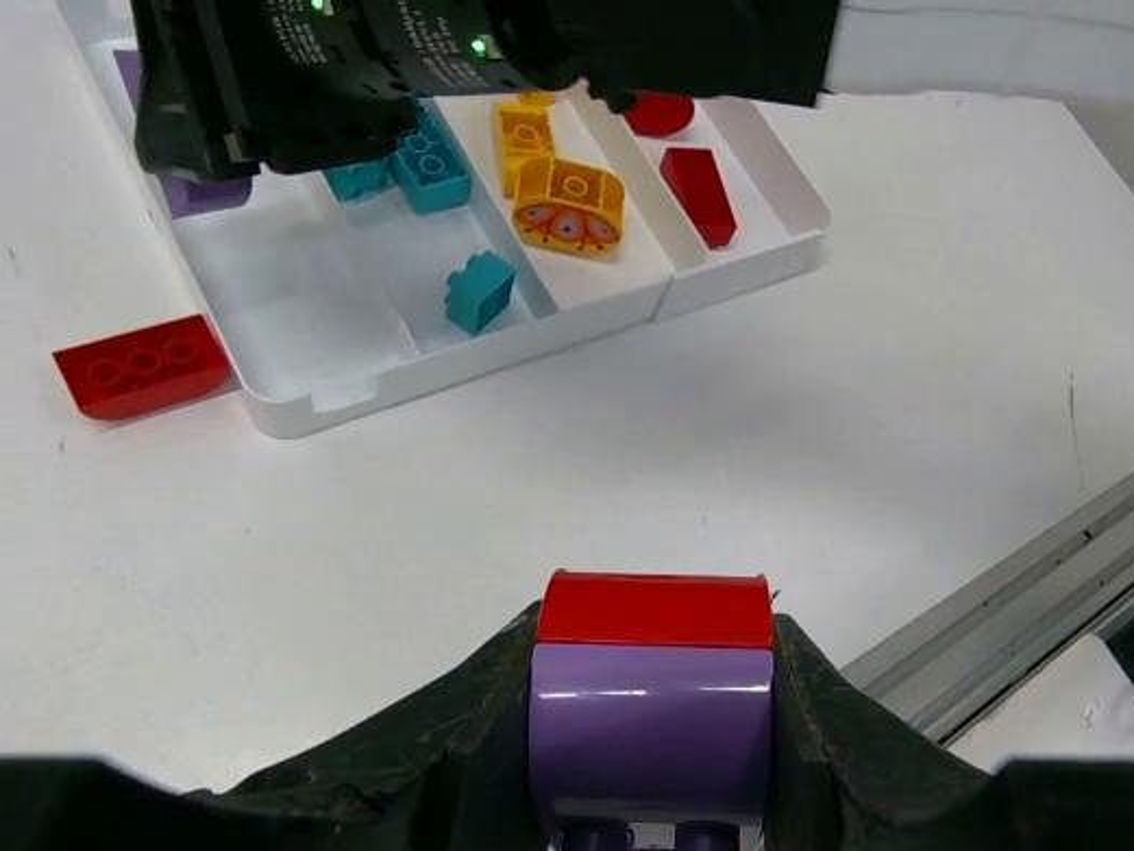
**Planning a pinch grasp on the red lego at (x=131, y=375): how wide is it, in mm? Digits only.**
36

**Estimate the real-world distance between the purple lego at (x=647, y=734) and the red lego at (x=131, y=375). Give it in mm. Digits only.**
380

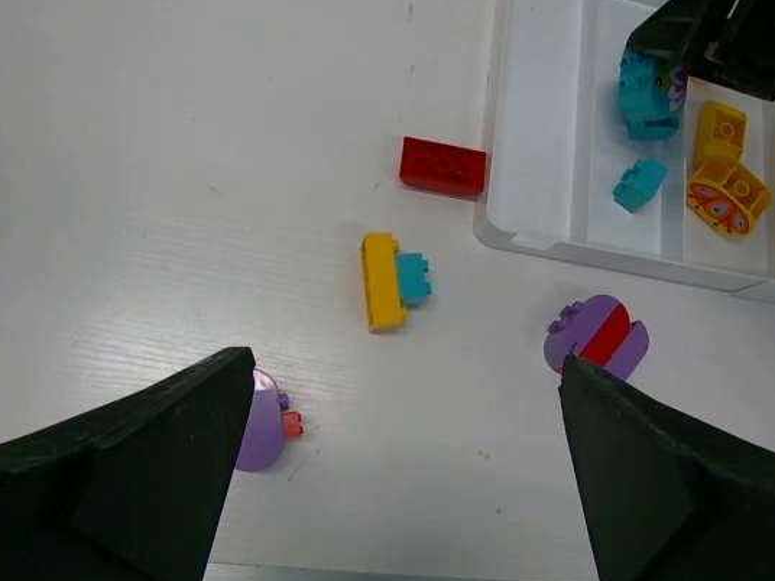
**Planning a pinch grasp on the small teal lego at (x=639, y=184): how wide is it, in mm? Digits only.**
42

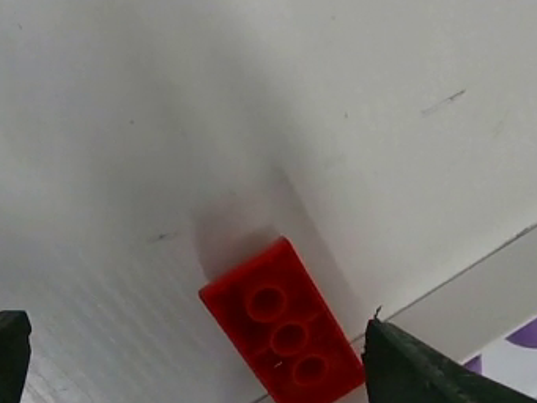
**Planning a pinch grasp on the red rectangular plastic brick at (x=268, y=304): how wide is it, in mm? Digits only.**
32

